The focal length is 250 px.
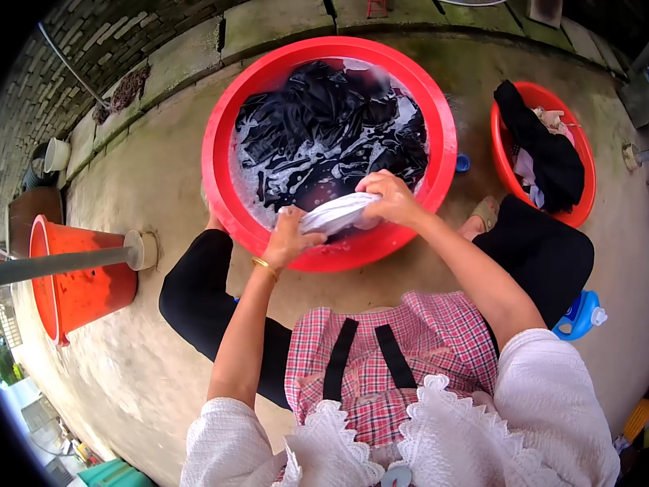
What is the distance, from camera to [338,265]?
0.61 meters

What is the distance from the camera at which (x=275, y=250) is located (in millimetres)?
406

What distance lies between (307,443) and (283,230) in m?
0.33

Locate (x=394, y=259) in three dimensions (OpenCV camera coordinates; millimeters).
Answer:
(210, 50, 736)

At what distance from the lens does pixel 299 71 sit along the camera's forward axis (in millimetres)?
677

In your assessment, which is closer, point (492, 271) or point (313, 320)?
point (492, 271)

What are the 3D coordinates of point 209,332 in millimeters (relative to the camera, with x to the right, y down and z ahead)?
(-213, 160, 402)

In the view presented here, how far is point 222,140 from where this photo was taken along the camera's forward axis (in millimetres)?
661

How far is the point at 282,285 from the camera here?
0.81 m

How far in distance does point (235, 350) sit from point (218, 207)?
1.406 ft

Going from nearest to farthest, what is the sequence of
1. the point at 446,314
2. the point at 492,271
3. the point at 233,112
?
the point at 492,271 < the point at 446,314 < the point at 233,112

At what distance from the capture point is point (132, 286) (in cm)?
90.2

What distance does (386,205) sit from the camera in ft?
1.24

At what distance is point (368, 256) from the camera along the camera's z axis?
1.972 feet

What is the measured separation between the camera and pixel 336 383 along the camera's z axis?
0.37m

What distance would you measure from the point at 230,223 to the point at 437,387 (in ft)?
1.93

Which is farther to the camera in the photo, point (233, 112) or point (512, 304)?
point (233, 112)

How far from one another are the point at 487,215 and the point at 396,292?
0.39 m

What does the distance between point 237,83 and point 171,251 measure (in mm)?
658

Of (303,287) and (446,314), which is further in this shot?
(303,287)

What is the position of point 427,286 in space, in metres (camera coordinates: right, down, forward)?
(0.307, 0.131, 0.704)

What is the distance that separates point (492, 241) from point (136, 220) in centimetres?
135.0

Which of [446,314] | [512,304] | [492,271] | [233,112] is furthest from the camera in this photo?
[233,112]
